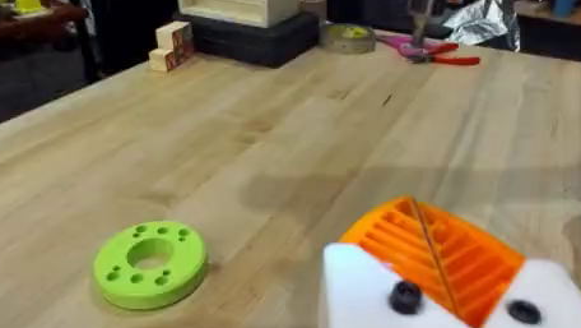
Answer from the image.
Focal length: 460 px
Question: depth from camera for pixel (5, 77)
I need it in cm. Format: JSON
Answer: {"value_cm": 290.7}

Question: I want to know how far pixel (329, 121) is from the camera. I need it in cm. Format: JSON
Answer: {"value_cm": 63.1}

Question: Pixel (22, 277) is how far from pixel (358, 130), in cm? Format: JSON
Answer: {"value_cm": 40.7}

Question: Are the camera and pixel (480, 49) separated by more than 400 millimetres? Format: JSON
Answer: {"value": true}

